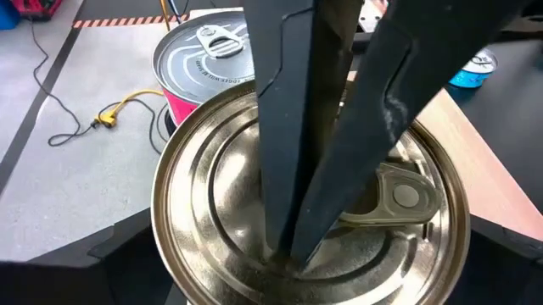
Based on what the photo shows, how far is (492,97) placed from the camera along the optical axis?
446 millimetres

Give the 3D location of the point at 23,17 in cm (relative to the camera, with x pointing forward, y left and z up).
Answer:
(200.2, 183.8, 101.3)

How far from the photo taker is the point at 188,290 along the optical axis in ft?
0.24

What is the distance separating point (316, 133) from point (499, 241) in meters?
0.05

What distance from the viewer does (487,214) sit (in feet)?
0.53

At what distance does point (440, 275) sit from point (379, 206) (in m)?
0.02

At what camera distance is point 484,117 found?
419mm

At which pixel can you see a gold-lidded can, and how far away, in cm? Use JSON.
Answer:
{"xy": [356, 252], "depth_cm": 7.9}

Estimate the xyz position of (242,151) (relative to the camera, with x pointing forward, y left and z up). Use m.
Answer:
(0.095, 0.011, 0.001)

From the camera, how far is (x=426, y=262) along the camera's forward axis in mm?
76

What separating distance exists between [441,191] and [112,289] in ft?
0.30

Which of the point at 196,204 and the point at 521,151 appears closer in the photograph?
the point at 196,204

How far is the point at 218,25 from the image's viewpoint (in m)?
0.16

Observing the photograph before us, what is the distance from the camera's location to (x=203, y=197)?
8.8cm

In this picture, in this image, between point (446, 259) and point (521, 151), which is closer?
point (446, 259)

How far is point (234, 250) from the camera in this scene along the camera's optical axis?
0.266ft

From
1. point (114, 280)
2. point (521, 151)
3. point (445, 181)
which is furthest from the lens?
point (521, 151)
